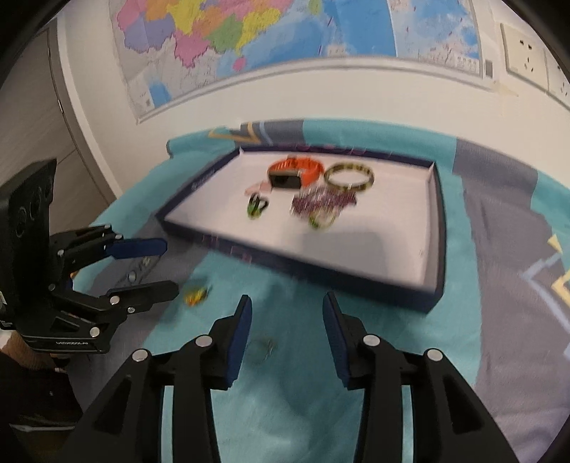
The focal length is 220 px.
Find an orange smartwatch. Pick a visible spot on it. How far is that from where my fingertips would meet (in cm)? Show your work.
Where the fingertips would meet: pixel (288, 306), depth ≈ 12.9 cm
Orange smartwatch: pixel (291, 172), depth ≈ 24.0 cm
Ahead = object depth - fingertip depth = 24.0 - 12.9 = 11.1 cm
Right of the fingertips ≈ 0.5 cm
Down from the fingertips ≈ -12.1 cm
Total distance = √(ahead² + right² + down²) = √(11.1² + 0.5² + (-12.1)²) = 16.4 cm
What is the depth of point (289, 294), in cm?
16.4
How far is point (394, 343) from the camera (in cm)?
12.0
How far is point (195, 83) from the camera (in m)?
0.36
